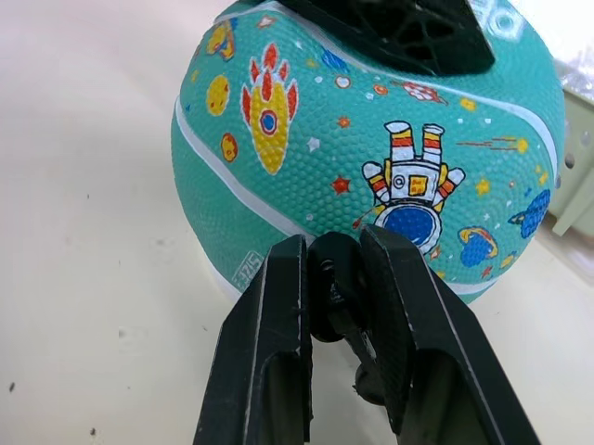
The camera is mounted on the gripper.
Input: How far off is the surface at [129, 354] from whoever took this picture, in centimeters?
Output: Its depth is about 15.5 centimeters.
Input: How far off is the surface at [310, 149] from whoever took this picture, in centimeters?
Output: Its depth is about 9.9 centimeters.
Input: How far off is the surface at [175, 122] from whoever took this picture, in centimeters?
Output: Its depth is about 13.1 centimeters.
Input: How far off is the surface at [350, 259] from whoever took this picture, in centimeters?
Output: Its depth is about 8.8 centimeters.
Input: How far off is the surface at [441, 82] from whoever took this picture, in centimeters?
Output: Its depth is about 11.1 centimeters.
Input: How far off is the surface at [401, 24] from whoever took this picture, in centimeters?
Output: Its depth is about 10.5 centimeters.
